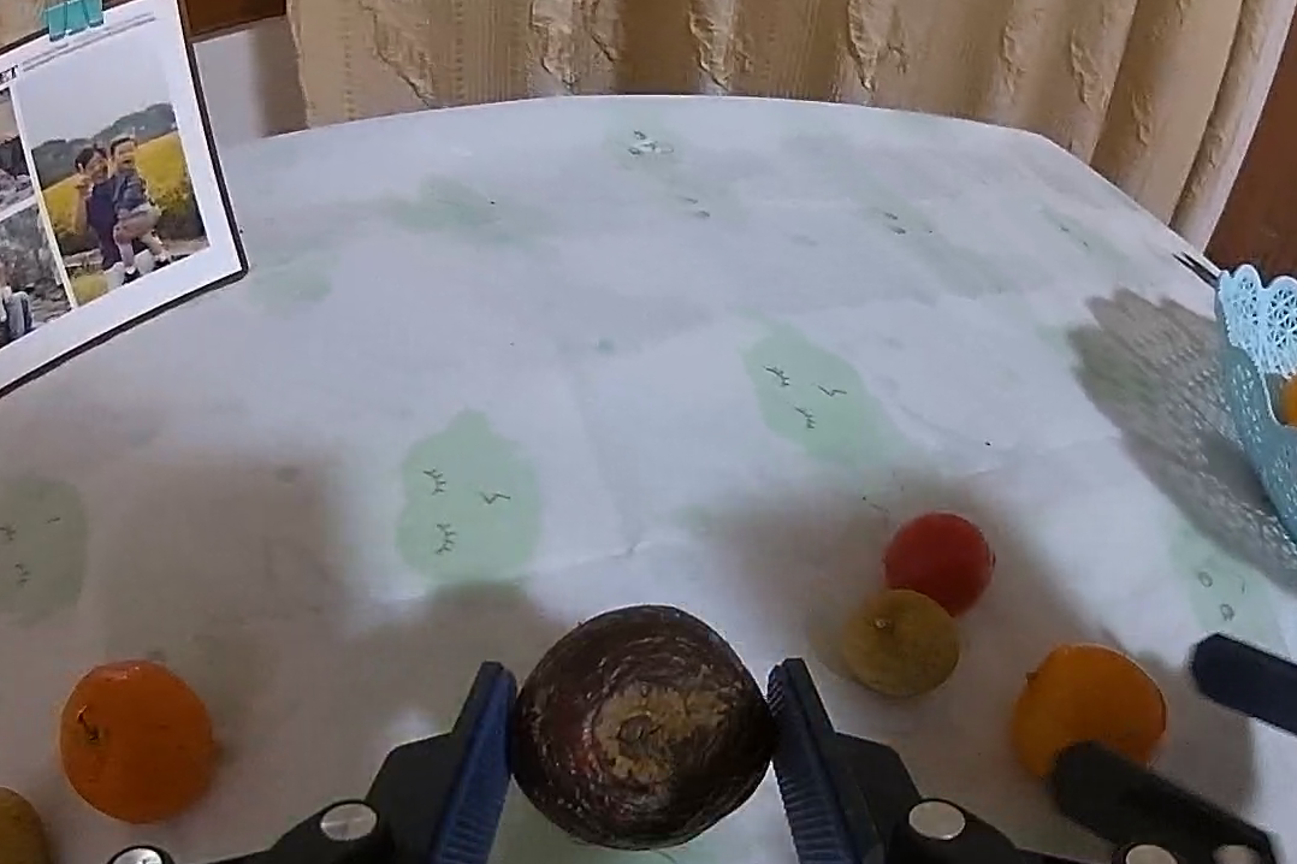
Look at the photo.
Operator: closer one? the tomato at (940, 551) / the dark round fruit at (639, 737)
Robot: The dark round fruit.
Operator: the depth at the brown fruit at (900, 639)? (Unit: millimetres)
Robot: 164 millimetres.
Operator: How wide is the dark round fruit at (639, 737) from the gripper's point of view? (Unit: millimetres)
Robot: 40 millimetres.
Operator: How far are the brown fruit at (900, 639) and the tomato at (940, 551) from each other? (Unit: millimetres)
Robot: 29 millimetres.
